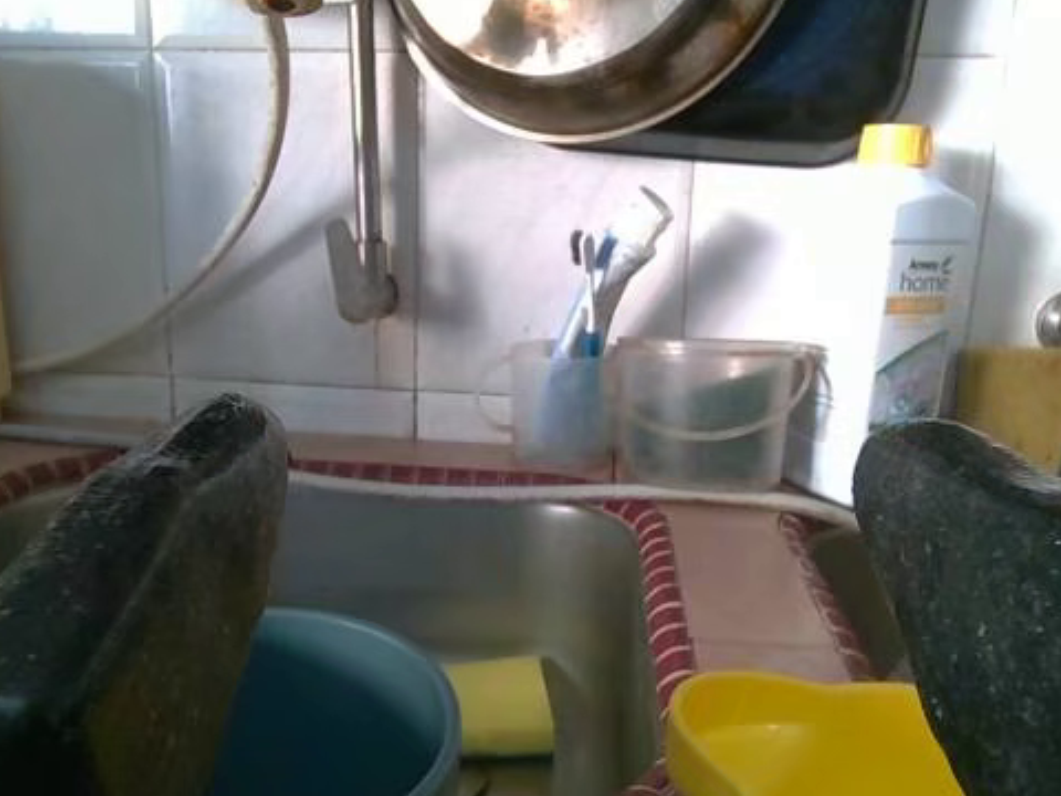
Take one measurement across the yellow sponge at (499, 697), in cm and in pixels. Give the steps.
True span ~ 6.4 cm
Opposite edges: (495, 659), (505, 756)
Span in pixels = sqrt((505 - 495)**2 + (756 - 659)**2) = 98 px
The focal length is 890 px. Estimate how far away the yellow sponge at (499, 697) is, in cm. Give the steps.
Depth = focal length * true span / span in pixels = 890 * 6.4 / 98 = 58.1 cm
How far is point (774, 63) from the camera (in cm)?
52.6
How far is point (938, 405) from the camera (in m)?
0.54
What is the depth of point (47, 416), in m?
0.67
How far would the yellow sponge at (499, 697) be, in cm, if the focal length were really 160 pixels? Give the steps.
Depth = focal length * true span / span in pixels = 160 * 6.4 / 98 = 10.4 cm
